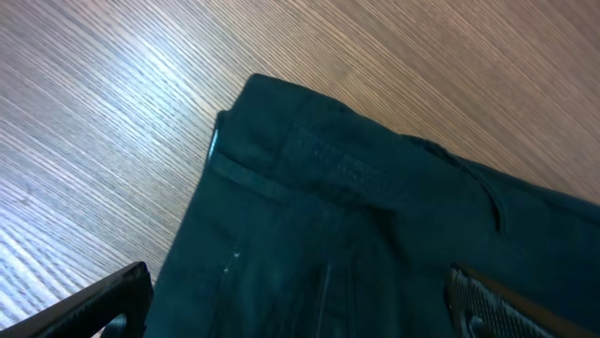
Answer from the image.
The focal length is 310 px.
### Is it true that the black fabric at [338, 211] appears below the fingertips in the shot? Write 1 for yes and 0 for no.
0

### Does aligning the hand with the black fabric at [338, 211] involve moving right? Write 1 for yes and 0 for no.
1

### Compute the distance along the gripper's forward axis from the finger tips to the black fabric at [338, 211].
4.4 inches

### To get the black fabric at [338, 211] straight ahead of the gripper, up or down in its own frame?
down

